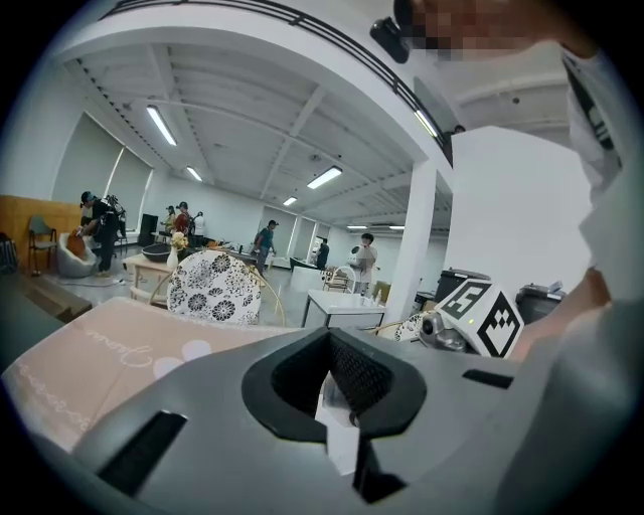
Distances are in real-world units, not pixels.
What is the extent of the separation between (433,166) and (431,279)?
3.750 metres

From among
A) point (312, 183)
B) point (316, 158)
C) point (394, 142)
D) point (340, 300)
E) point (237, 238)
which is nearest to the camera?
point (340, 300)

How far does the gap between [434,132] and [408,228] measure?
1994 millimetres

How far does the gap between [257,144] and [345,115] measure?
1.759 m

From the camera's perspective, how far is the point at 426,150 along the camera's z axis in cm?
140.7

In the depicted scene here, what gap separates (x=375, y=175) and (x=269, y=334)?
120.04 inches

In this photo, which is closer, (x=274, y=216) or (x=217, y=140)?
(x=217, y=140)

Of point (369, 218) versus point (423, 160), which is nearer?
point (423, 160)

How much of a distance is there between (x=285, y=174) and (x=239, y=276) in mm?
3508

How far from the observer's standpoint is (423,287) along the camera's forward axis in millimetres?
4275

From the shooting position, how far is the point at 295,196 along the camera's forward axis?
179.76 inches

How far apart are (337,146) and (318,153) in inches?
12.91

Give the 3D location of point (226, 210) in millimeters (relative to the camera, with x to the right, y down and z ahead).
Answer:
(-3425, -1580, 4723)

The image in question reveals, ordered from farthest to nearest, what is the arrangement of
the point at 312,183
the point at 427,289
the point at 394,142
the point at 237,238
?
1. the point at 237,238
2. the point at 427,289
3. the point at 312,183
4. the point at 394,142

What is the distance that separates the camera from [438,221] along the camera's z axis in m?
3.608

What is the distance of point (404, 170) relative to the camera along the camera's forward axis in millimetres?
2183

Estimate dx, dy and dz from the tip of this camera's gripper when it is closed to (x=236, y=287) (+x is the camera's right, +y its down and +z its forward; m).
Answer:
(-0.405, 0.092, 0.521)

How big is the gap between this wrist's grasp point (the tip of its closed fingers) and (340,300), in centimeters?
135.1

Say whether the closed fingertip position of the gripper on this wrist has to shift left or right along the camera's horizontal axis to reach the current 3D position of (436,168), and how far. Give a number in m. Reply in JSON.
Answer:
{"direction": "right", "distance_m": 1.454}

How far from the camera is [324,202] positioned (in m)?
4.456

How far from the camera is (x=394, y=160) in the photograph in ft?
6.620

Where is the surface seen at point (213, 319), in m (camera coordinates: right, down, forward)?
(-0.458, 0.267, 0.523)

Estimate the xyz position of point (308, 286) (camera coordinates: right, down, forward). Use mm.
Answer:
(-420, 830, 4022)

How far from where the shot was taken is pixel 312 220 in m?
5.024

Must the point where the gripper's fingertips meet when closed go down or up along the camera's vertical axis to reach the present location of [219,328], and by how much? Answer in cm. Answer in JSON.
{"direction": "down", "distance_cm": 12.8}

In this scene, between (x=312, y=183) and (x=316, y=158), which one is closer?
(x=316, y=158)

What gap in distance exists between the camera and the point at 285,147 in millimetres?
2084
